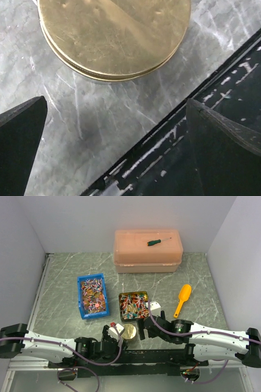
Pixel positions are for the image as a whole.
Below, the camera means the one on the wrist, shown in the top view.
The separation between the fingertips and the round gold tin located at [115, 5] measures 2.3 in.
